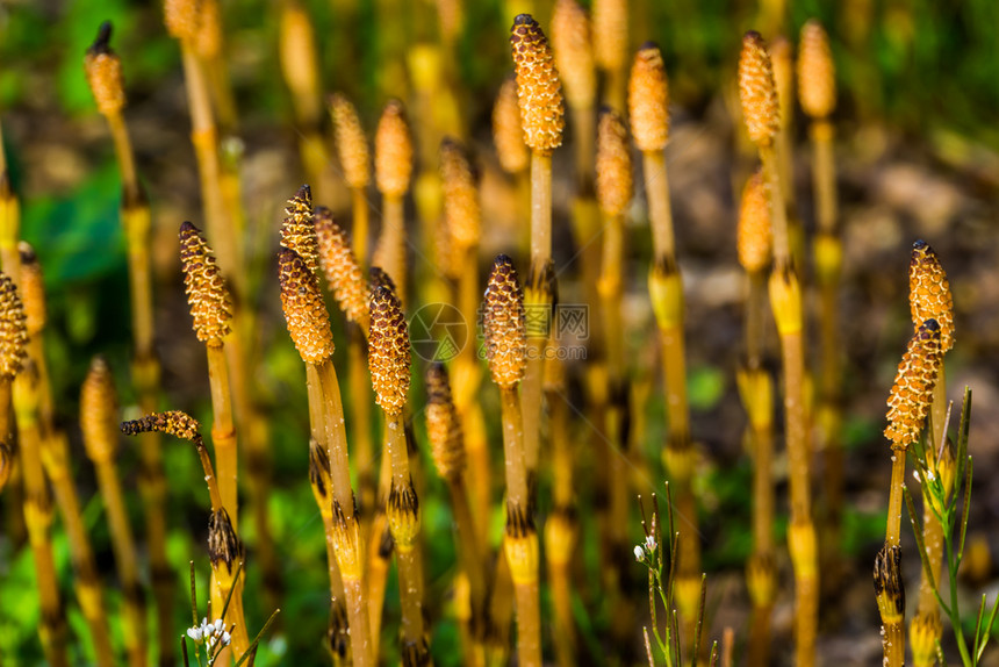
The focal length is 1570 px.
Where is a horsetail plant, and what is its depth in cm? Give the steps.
Pixel: (541, 150)
Edge pixels: (531, 492), (534, 21)
Apparent span = sqrt((534 - 531)**2 + (492 - 21)**2) = 471 px
Physical span ~ 9.7 cm
Distance from the camera = focal length * physical span / apparent span = 1570 * 9.7 / 471 = 32.3 cm
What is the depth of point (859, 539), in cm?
46.3
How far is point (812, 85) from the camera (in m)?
0.385
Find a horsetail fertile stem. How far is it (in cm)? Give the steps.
Pixel: (141, 321)
Edge pixels: (108, 23), (169, 660)
Apparent span = sqrt((169 - 108)**2 + (660 - 23)**2) = 640 px
Physical span ~ 16.2 cm
Distance from the camera = focal length * physical span / apparent span = 1570 * 16.2 / 640 = 39.7 cm
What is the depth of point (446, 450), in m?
0.333
